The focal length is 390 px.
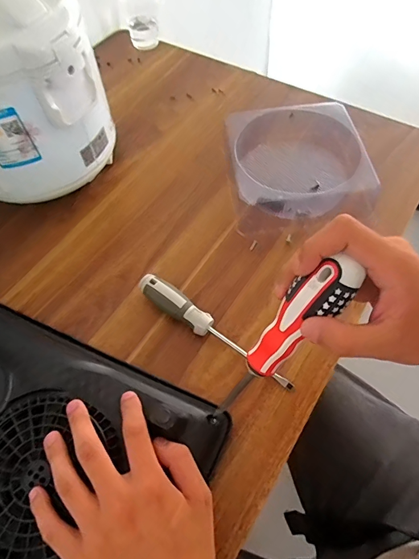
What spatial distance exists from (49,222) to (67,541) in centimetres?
35.4

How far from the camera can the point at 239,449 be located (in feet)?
1.146

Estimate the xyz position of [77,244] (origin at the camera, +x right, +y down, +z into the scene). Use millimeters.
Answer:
(-161, -43, 478)

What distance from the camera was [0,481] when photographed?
0.982 ft

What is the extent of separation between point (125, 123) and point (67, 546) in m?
0.527

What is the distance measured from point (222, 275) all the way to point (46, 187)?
0.768 ft

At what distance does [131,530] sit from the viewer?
0.849 feet

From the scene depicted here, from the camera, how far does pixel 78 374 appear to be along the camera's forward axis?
1.141 feet

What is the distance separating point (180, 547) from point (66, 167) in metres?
0.396

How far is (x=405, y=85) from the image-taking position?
1333mm

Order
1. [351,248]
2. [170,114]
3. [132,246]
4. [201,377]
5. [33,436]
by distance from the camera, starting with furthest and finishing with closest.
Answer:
[170,114], [132,246], [201,377], [33,436], [351,248]

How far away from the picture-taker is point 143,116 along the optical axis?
602 mm

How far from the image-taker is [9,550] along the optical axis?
276 millimetres

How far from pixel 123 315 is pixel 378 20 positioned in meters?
1.300

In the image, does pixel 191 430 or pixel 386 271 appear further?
pixel 191 430

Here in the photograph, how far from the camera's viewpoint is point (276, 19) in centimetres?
135.8

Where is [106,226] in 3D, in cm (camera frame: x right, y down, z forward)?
(-12.8, -6.6, 48.9)

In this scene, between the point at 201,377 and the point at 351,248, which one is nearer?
the point at 351,248

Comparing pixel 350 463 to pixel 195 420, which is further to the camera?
pixel 350 463

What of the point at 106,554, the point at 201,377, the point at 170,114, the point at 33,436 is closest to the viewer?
the point at 106,554

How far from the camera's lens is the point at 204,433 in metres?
0.329

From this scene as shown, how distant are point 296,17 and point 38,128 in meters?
1.257

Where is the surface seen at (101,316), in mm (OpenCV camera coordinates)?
(-118, 40, 426)
